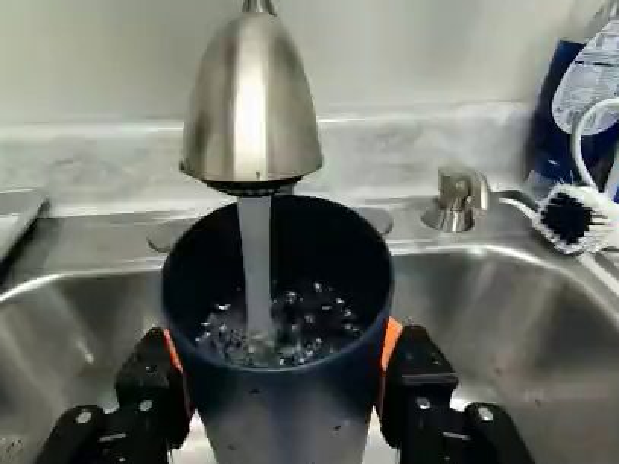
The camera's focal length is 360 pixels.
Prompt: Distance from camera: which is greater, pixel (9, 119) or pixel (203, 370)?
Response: Pixel (9, 119)

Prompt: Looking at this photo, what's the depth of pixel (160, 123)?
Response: 40.3 centimetres

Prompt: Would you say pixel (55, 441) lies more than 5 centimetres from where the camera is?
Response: Yes

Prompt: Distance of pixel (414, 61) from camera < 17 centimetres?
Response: No

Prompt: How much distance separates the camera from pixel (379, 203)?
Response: 45.0 centimetres

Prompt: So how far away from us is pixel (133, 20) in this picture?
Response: 35.8 centimetres

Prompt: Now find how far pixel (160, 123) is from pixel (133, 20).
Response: 10.1 centimetres

